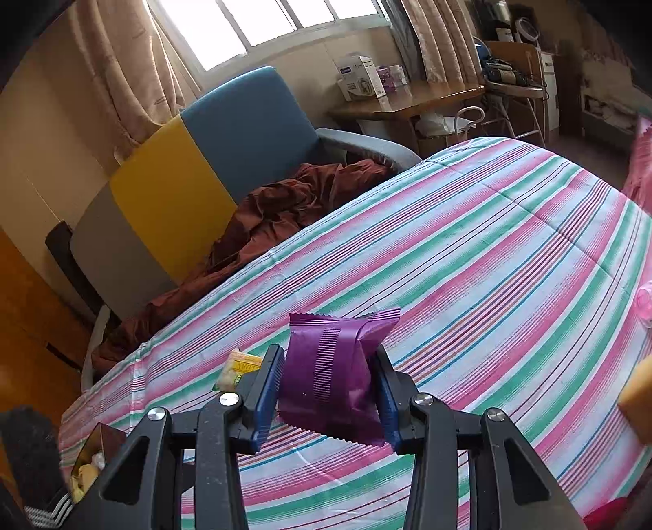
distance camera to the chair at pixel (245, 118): 67.3 cm
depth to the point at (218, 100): 62.0 cm
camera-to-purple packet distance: 8.9 cm
